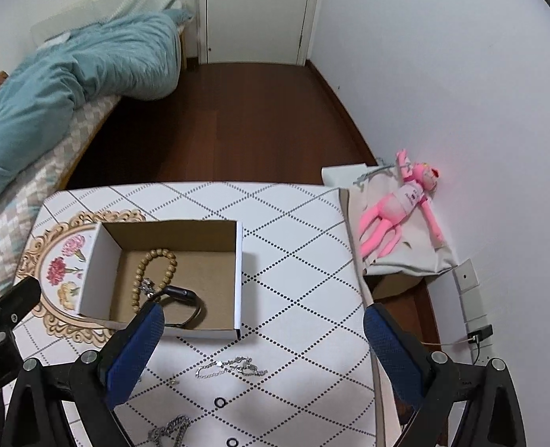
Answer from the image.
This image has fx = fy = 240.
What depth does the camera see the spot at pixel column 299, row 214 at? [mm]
Depth: 369 mm.
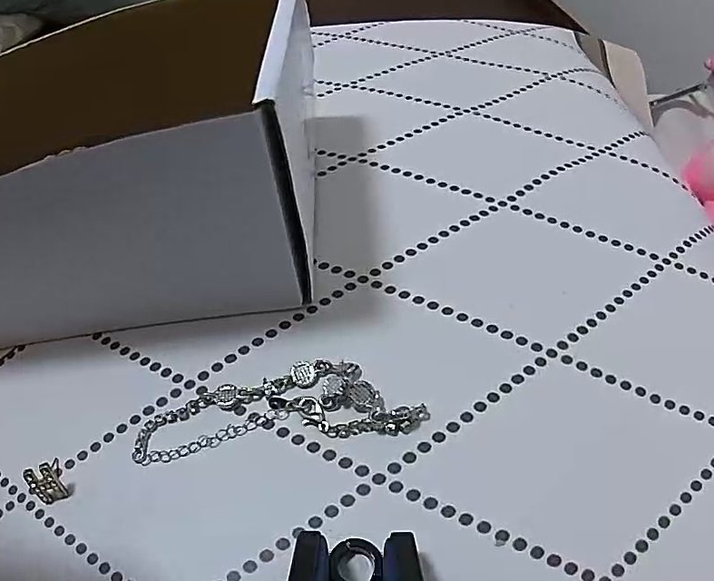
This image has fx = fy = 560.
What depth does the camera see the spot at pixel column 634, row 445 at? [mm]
Depth: 133 mm.
